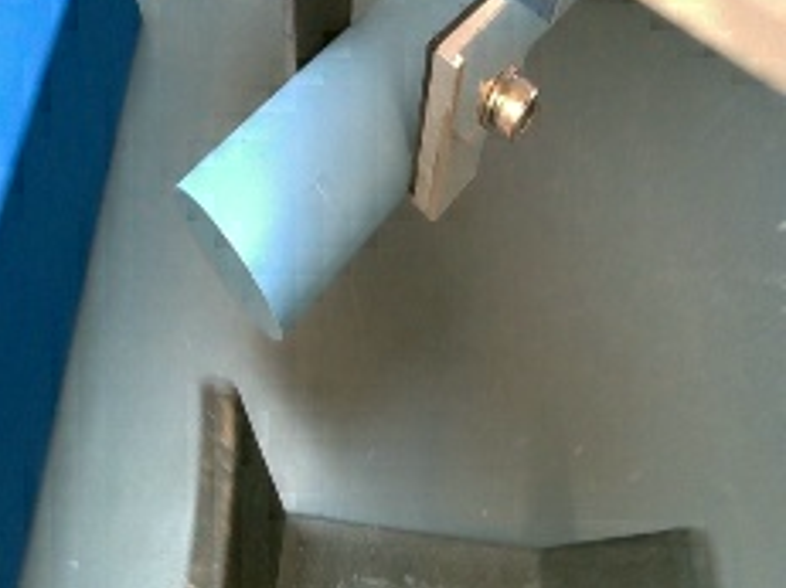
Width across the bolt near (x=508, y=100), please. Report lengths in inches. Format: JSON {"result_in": 0.5}
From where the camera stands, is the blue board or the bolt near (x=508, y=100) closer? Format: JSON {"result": "bolt"}
